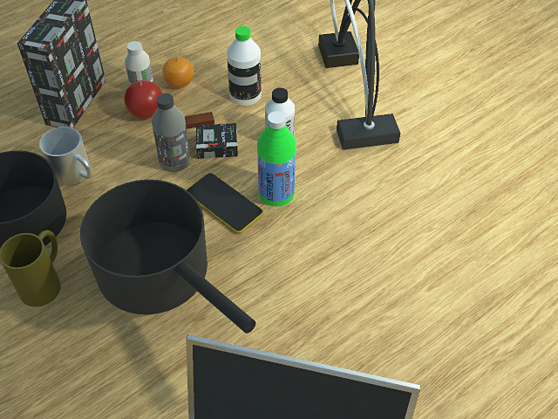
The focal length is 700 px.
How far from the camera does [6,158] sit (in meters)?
1.258

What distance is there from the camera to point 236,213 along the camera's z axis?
1274 mm

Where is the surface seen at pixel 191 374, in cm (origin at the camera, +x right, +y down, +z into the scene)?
(-12.0, 22.4, 94.7)

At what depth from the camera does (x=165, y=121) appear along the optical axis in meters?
1.255

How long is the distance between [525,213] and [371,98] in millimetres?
353

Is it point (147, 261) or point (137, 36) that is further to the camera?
point (137, 36)

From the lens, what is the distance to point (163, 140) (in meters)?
1.282

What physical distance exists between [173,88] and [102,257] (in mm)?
458

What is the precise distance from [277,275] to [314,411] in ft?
1.019

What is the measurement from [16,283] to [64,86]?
0.436 m

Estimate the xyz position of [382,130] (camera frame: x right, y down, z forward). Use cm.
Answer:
(20.3, -15.5, 137.9)

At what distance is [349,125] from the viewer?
138.8 centimetres

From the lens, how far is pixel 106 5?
1694 millimetres

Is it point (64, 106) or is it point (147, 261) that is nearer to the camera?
point (147, 261)

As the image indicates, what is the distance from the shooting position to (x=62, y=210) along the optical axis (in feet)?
4.094

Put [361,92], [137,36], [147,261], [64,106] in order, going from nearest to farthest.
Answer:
[147,261], [64,106], [361,92], [137,36]

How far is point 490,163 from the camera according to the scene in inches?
53.79
